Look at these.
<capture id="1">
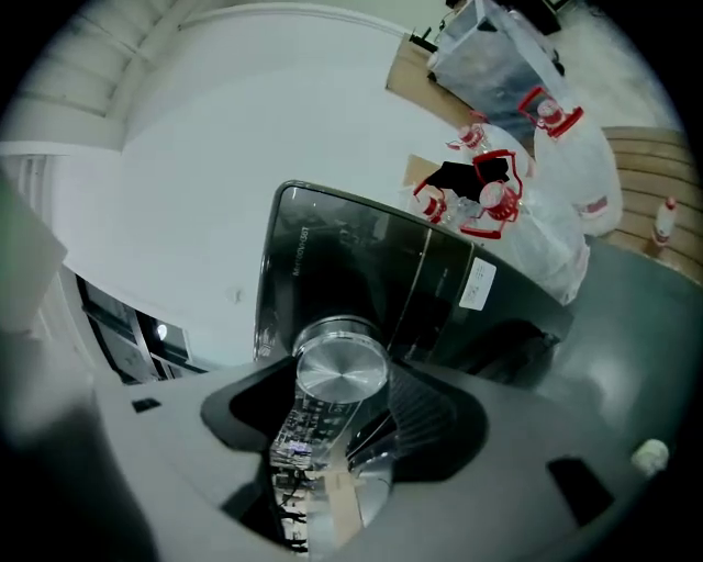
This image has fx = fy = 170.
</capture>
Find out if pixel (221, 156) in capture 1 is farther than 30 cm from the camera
Yes
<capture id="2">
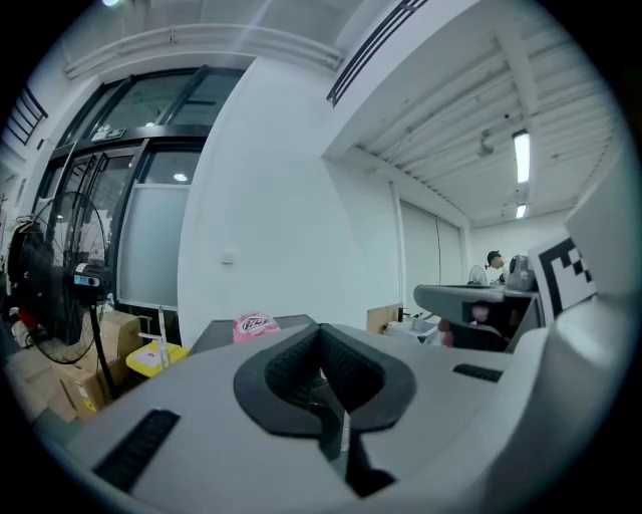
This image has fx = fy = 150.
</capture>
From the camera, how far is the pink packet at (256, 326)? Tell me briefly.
Roughly 62.9 cm from the viewpoint.
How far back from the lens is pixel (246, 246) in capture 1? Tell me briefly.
Looks like 78.1 cm.
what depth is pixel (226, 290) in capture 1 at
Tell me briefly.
I'd say 84.5 cm.
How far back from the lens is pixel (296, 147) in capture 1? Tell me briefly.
Maybe 64.8 cm.
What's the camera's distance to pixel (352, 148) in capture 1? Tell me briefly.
That's 68.0 cm.
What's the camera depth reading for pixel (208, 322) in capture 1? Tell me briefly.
Estimated at 89.4 cm.
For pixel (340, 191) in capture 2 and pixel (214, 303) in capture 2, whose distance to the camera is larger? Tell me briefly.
Pixel (340, 191) in capture 2 is further away.
